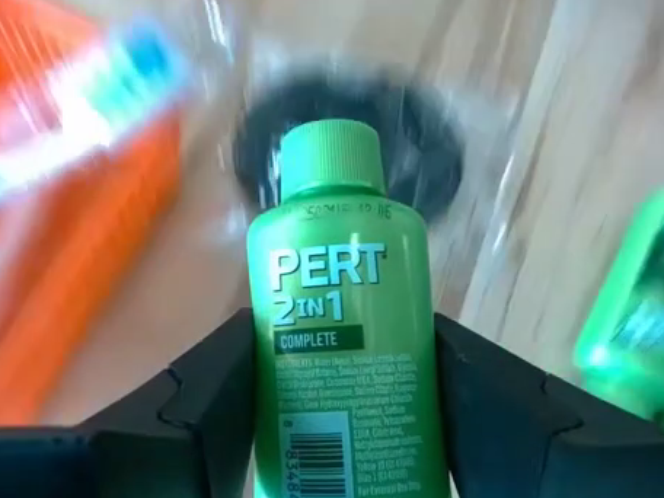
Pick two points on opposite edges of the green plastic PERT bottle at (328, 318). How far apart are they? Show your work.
Real size: about 3.4 cm
Opposite edges: (255, 321), (432, 316)
Apparent size = sqrt((432 - 255)^2 + (321 - 316)^2) = 177 px
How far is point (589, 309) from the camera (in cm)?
19.3
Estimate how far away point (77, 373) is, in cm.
18.2
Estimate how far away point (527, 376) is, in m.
0.073
